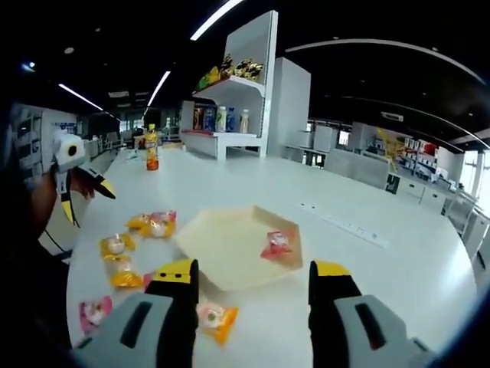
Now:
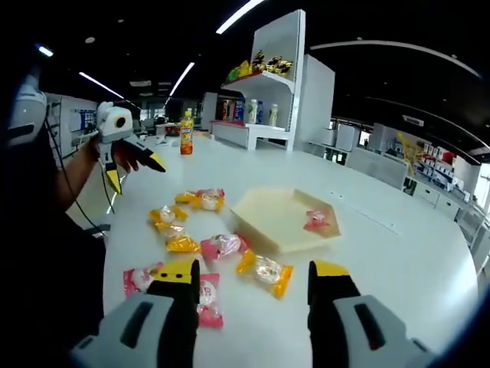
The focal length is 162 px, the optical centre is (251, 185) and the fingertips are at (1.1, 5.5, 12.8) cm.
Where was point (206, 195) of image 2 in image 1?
[154, 220]
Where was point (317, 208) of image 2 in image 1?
[280, 228]
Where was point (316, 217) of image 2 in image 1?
[275, 242]
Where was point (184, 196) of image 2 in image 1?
[136, 221]
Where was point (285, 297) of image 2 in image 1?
[228, 342]
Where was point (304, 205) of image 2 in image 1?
[265, 225]
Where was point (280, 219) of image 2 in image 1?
[234, 246]
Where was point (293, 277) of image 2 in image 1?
[238, 320]
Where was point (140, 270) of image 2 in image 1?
[89, 304]
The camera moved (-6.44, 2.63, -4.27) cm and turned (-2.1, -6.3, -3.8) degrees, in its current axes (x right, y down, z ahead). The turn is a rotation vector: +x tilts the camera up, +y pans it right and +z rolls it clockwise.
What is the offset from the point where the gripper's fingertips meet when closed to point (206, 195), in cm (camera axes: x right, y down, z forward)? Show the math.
Match in image 1: (154, 220)
Lens distortion: too large to triangulate
Estimated depth ≈ 33.1 cm
Right of the camera ≈ -9.6 cm
Down from the camera ≈ 2.0 cm
From the fingertips = (right, down, depth) − fingertips = (-9.6, 2.0, 33.1) − (1.1, 5.5, 12.8) = (-10.7, -3.5, 20.3) cm
If I closed now, would that point be between the fingertips? no
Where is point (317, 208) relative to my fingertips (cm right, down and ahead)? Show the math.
Match in image 1: (280, 228)
Lens distortion: too large to triangulate
Estimated depth ≈ 34.7 cm
Right of the camera ≈ 15.0 cm
Down from the camera ≈ 5.2 cm
From the fingertips = (right, down, depth) − fingertips = (15.0, 5.2, 34.7) − (1.1, 5.5, 12.8) = (13.9, -0.3, 21.9) cm
If I closed now, would that point be between the fingertips? no
